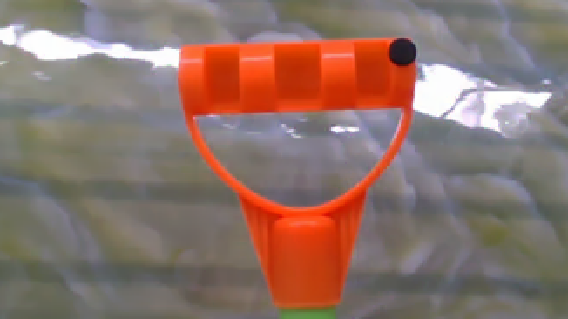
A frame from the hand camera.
How far away does the spot at (478,145) sit from the point where this was shot?
Answer: Approximately 0.404 meters.
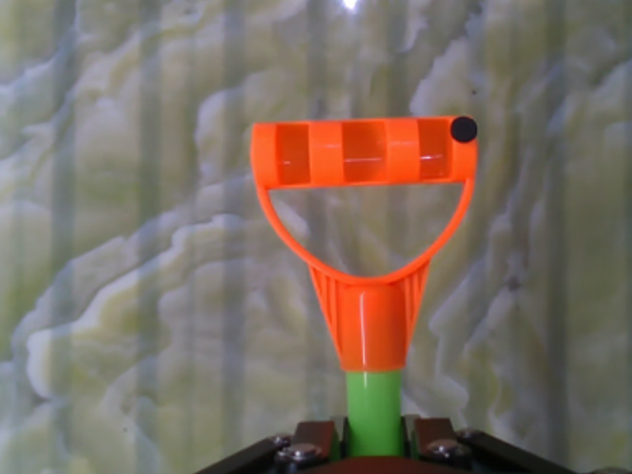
How far away does the spot at (358,230) sit from the point where this was shot?
Answer: Approximately 0.365 meters.
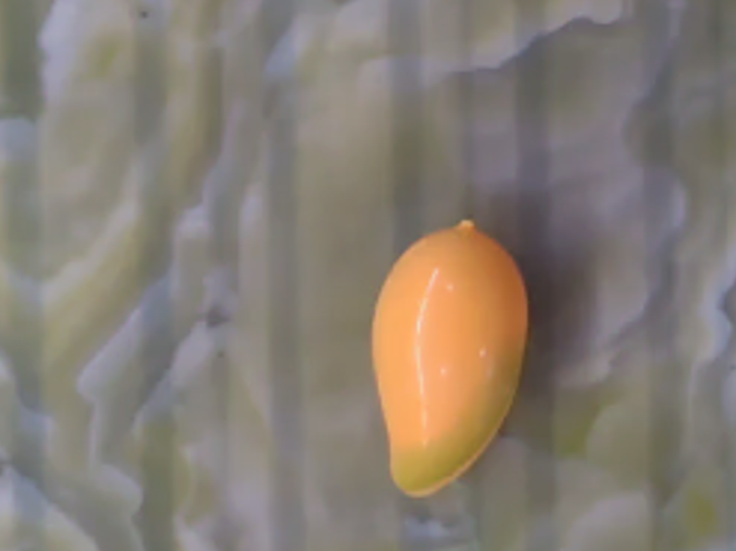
How far away does the spot at (683,192) sit from the point where this was shot?
Answer: Approximately 0.416 meters.
